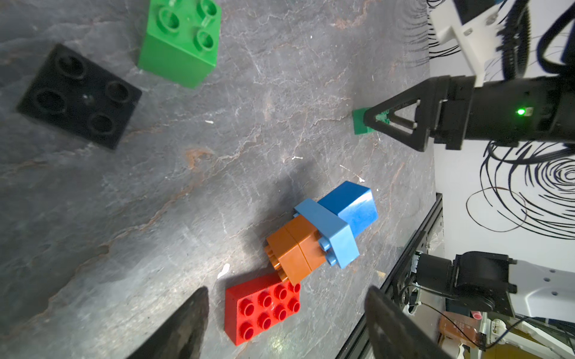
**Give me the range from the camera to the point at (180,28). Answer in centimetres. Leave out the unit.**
9.3

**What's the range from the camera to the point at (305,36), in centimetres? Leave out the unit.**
21.0

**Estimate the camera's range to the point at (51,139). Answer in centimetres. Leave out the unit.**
9.5

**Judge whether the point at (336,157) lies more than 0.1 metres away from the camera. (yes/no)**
Yes

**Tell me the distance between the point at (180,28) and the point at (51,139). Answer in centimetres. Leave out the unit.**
7.8

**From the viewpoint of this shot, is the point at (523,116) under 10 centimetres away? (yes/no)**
No

